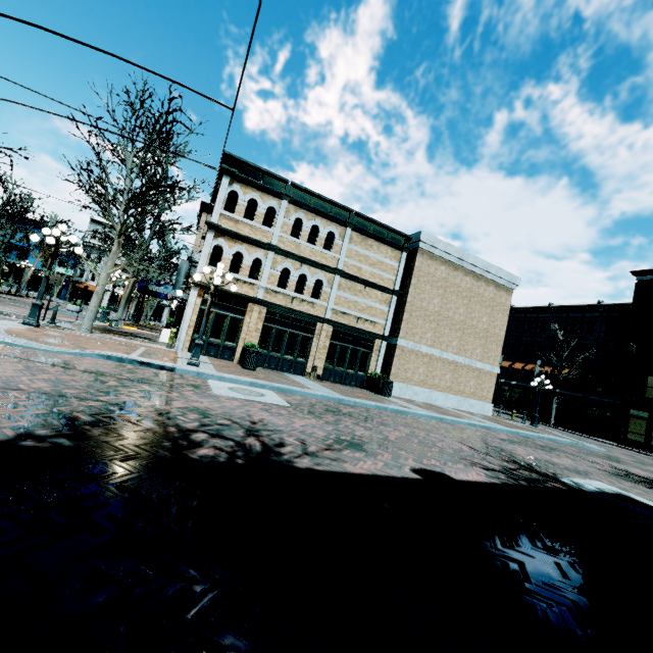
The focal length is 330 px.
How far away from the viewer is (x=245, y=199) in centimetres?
1628

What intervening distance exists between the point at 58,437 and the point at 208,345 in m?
12.6

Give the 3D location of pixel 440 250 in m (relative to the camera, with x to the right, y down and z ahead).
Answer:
(7.45, -4.98, 21.38)

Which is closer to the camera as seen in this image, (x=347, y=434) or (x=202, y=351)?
(x=347, y=434)

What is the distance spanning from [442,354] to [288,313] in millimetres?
10901

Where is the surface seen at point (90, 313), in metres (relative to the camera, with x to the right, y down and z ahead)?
(-9.58, -0.52, 13.24)

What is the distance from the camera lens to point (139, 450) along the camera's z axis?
12.3 feet

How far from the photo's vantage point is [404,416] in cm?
1243

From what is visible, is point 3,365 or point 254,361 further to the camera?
point 254,361

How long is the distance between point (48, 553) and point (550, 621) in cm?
356

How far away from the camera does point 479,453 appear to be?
8664mm

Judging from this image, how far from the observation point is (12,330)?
399 inches

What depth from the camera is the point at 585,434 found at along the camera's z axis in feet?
101

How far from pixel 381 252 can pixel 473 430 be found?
36.1ft

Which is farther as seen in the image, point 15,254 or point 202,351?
point 15,254

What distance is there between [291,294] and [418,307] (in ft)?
28.1

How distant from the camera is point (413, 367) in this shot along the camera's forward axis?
68.2 feet

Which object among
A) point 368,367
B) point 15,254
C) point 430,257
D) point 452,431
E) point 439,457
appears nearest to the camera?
point 439,457

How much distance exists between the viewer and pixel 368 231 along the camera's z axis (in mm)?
18984

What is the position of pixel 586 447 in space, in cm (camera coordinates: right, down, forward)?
(1444, 672, 1816)

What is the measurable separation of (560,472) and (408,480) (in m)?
6.39

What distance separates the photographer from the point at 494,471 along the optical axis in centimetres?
699

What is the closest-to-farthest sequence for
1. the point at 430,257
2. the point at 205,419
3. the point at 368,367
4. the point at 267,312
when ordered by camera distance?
the point at 205,419
the point at 267,312
the point at 368,367
the point at 430,257
